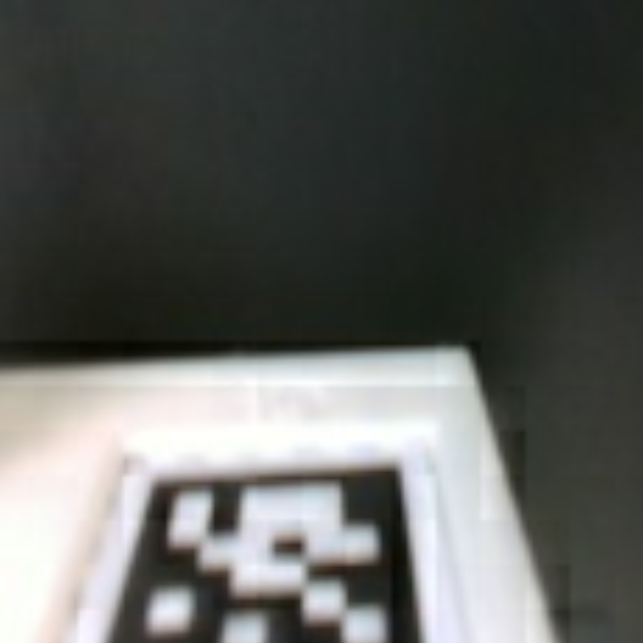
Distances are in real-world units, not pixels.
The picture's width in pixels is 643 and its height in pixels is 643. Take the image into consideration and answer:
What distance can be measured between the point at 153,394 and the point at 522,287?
0.138 ft

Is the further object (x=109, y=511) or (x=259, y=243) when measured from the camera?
(x=259, y=243)

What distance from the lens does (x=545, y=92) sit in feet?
0.31

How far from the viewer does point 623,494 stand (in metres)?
0.10

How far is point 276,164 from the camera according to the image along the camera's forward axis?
96mm

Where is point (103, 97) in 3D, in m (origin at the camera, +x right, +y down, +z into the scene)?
(-0.023, -0.013, 0.094)

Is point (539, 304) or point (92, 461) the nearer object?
point (92, 461)

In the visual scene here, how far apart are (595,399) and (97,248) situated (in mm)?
57

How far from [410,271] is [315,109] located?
0.01 metres

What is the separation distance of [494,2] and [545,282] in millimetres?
19

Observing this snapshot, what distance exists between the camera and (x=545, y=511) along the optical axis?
10.5cm

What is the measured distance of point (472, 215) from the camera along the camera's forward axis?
0.319 feet

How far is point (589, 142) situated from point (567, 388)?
17mm

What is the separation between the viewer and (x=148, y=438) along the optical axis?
0.251ft

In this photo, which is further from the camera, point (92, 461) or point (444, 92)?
point (444, 92)

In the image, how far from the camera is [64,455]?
7.5 centimetres

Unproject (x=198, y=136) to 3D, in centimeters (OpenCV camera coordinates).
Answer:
(-1.3, -1.1, 9.5)

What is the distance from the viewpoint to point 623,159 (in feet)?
0.32

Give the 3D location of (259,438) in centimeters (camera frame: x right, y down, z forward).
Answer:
(-0.5, 0.6, 7.6)

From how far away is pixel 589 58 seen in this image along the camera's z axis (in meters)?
0.09
